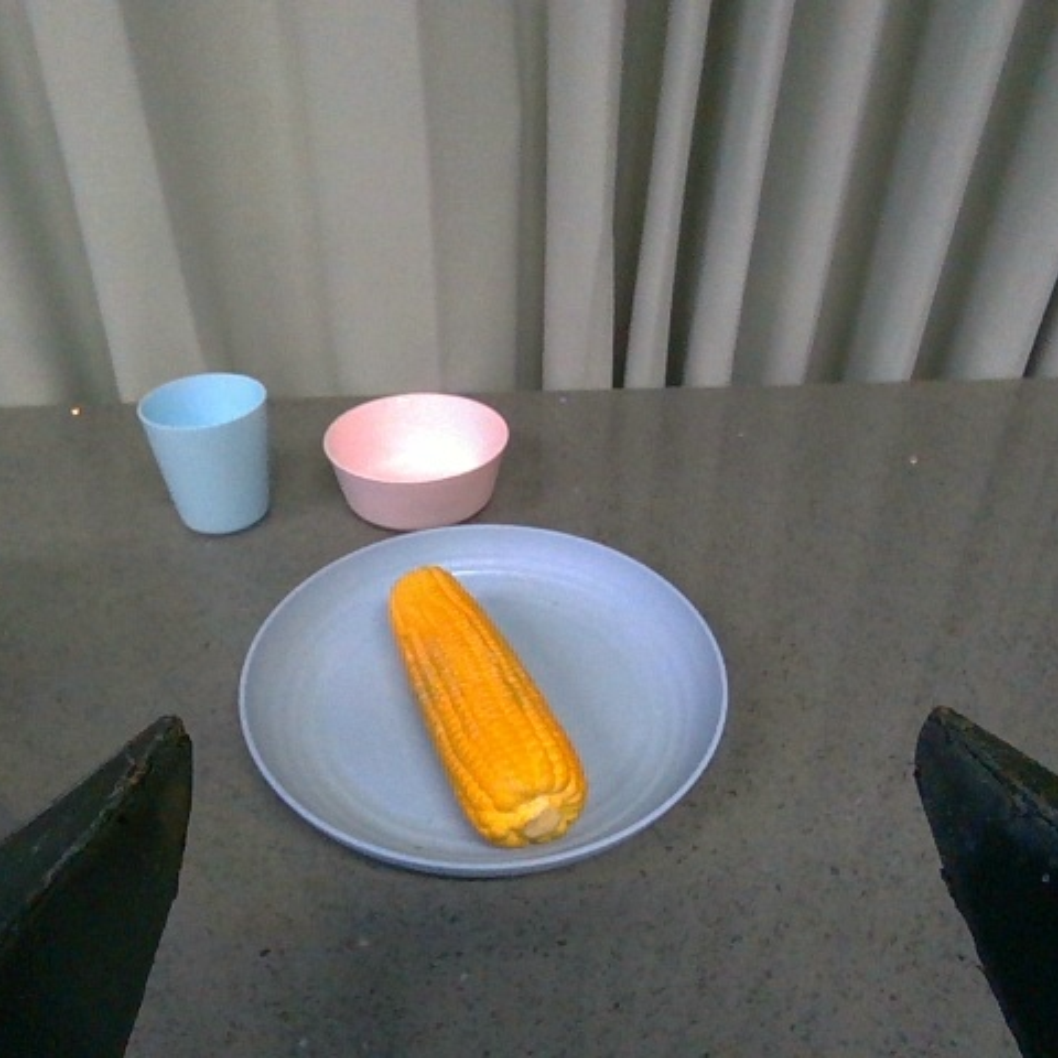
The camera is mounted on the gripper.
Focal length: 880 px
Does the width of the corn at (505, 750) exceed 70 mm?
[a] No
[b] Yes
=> a
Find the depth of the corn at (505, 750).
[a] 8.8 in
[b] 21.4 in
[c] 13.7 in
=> c
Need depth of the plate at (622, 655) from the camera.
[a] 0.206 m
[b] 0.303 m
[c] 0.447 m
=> c
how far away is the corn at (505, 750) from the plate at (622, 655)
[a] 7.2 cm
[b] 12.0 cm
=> b
